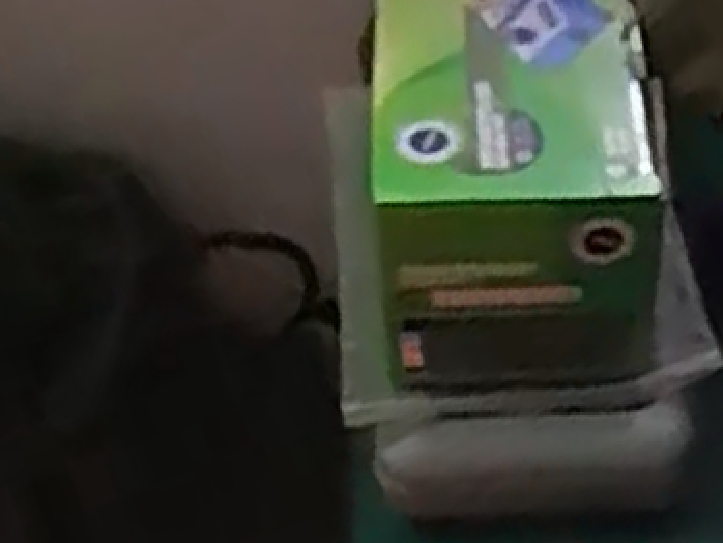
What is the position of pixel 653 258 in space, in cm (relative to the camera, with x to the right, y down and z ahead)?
(10.6, -0.5, 54.5)

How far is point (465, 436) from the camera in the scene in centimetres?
58.4

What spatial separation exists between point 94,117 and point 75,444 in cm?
41.8

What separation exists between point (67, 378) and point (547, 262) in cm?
36.3

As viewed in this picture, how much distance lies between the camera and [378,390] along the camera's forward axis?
1.949 feet

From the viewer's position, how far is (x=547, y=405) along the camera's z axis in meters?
0.587

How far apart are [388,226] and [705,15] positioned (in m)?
0.290

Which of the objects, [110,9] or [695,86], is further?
[110,9]

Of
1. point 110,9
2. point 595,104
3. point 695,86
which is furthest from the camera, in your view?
point 110,9

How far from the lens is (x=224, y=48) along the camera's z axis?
109.9cm

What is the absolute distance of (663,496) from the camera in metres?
0.577

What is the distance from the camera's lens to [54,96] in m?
1.154

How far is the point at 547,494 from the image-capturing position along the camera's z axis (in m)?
0.581

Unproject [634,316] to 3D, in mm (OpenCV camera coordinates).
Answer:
(102, 17, 565)

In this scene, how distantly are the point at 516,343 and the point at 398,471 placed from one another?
0.220ft

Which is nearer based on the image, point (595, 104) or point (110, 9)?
point (595, 104)

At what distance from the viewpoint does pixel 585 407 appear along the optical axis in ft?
1.913

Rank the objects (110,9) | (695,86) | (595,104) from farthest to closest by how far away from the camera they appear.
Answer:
(110,9) → (695,86) → (595,104)

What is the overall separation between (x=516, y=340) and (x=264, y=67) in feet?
2.078

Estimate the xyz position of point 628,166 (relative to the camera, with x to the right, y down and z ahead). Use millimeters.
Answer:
(93, -37, 528)

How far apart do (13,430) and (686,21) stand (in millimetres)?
399

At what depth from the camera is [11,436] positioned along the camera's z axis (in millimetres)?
800
